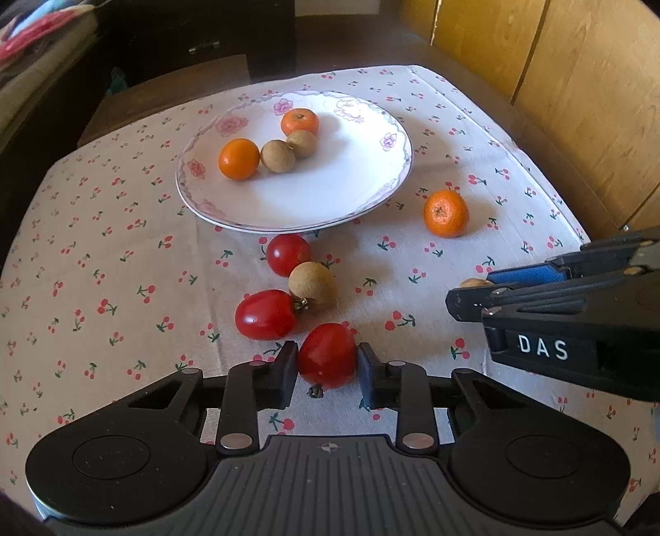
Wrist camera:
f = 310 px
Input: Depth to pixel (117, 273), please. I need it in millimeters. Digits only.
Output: 202
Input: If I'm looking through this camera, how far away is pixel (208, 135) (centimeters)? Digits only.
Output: 24.5
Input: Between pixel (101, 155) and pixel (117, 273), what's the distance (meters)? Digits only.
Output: 0.215
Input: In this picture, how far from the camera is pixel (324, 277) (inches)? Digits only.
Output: 7.0
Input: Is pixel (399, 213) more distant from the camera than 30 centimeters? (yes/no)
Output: no
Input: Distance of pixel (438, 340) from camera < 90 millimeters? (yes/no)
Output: no
